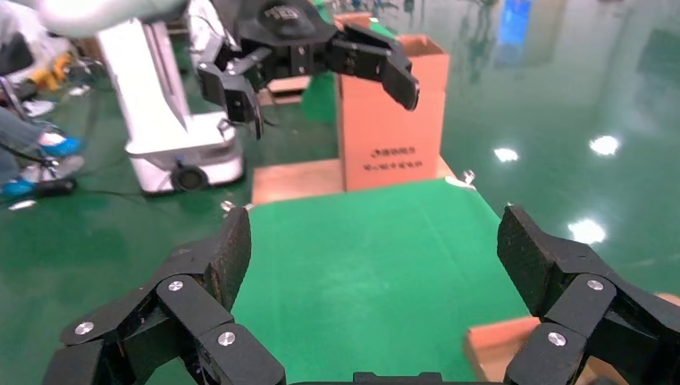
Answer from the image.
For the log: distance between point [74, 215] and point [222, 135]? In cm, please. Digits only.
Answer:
80.0
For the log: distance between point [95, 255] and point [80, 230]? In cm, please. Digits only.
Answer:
23.0
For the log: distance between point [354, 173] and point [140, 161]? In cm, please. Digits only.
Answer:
108.2
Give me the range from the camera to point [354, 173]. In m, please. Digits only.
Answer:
1.490
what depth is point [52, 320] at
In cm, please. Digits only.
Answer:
138.2
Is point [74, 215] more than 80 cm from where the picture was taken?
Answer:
Yes.
